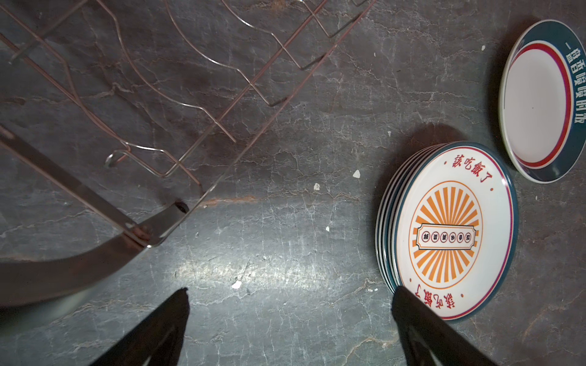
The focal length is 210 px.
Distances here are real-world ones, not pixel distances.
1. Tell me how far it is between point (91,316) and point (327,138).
0.243 m.
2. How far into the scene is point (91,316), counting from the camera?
0.160 m.
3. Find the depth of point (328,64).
0.206 m.
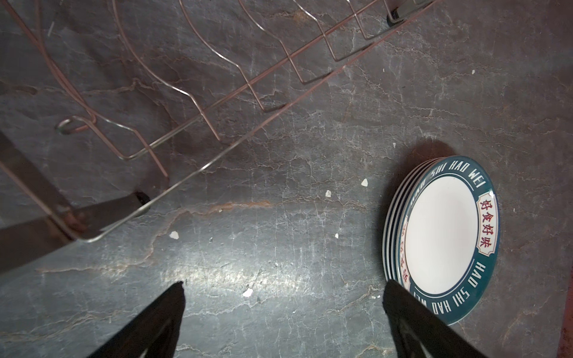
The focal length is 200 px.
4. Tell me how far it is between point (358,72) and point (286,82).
0.086 m.
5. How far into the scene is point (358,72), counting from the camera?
0.216 m.
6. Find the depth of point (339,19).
0.205 m.
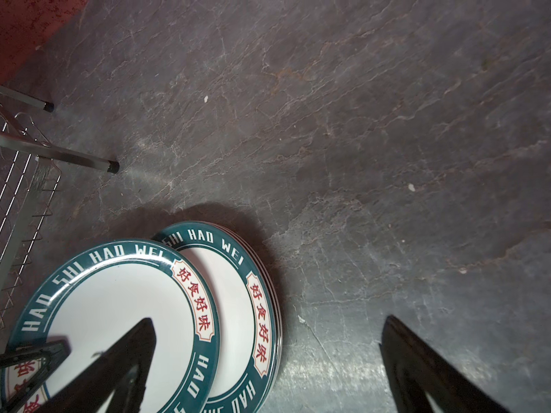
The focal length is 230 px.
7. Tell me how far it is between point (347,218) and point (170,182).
0.210 m.
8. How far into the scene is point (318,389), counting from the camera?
0.202 m.
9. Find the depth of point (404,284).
0.185 m.
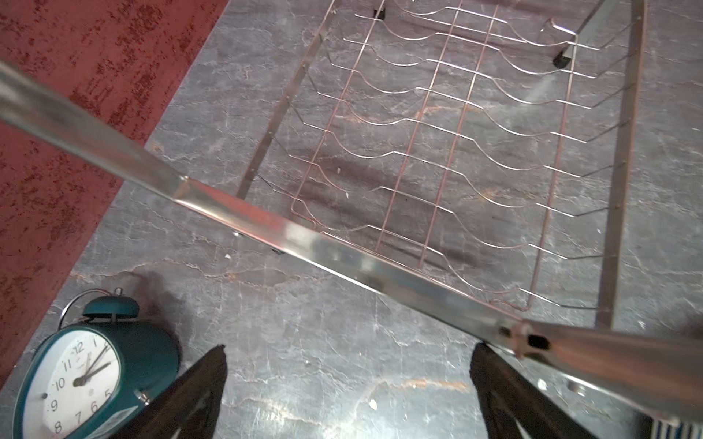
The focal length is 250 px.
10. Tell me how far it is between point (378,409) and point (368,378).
0.023 m.
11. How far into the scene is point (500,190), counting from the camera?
0.256 m.
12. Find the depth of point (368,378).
0.217 m.
